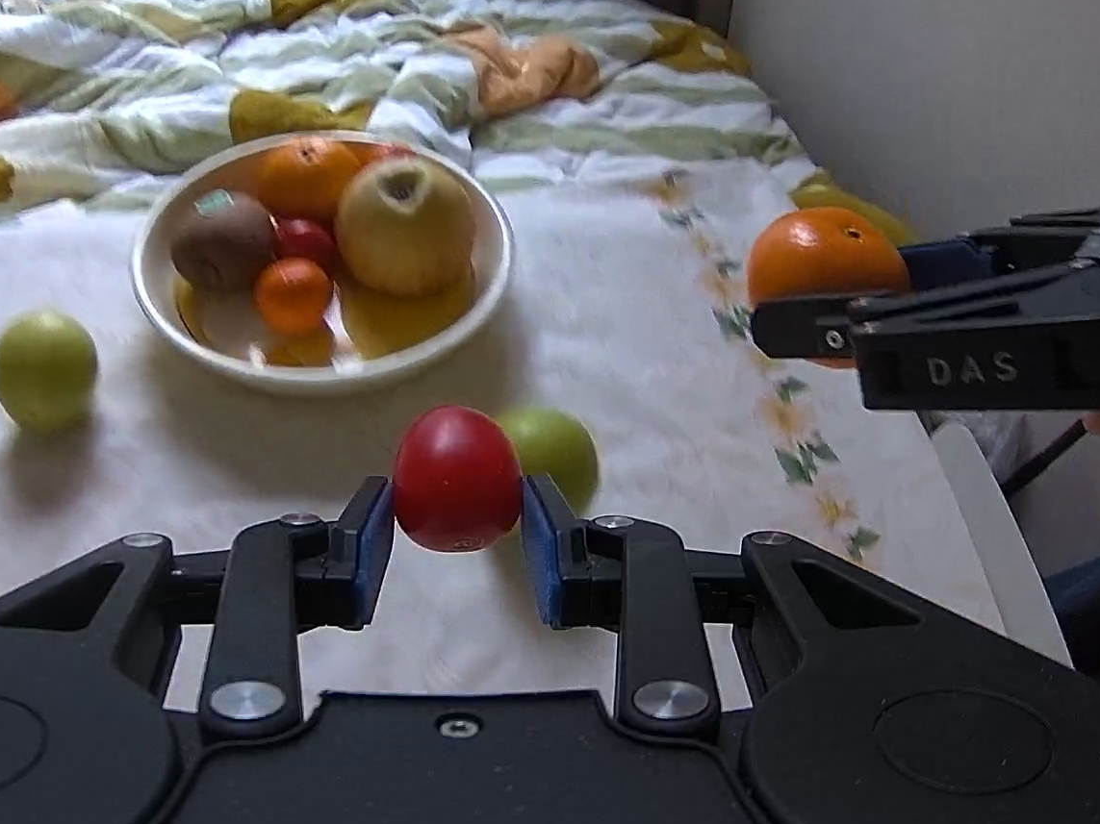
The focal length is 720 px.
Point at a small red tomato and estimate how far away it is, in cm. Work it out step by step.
Pixel: (455, 464)
Endpoints: (457, 406), (457, 551)
Size in pixels = 551 - 406 = 145 px
Actual size ≈ 3.0 cm
Distance from the camera = focal length · actual size / size in pixels = 720 · 3.0 / 145 = 14.9 cm
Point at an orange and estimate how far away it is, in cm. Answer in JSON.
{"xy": [300, 182], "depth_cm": 37.4}
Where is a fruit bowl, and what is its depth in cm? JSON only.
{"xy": [219, 330], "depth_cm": 34.5}
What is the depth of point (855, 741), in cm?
5.0
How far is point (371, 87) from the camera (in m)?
0.89
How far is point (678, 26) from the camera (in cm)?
114.5
